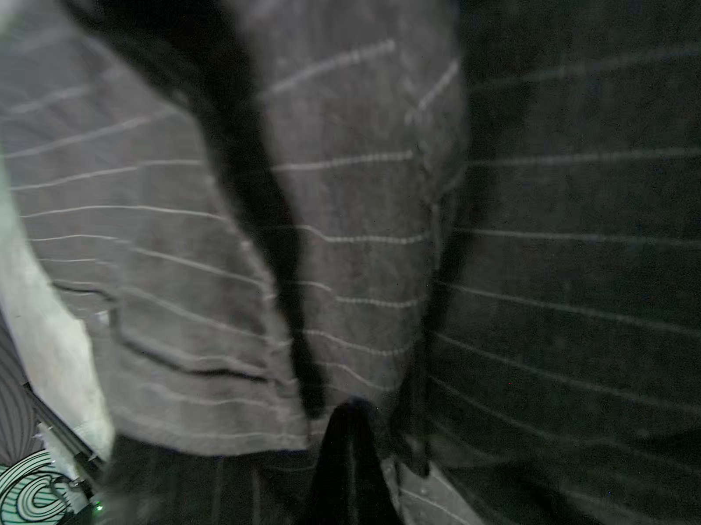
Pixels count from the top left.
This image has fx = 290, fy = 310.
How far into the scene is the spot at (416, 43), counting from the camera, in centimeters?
4.4
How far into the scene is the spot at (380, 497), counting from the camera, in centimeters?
6.1
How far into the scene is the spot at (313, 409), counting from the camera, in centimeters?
10.4
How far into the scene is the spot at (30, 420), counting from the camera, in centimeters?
52.2
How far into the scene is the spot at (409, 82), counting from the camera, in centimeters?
4.6
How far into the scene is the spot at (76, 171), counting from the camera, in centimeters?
8.9
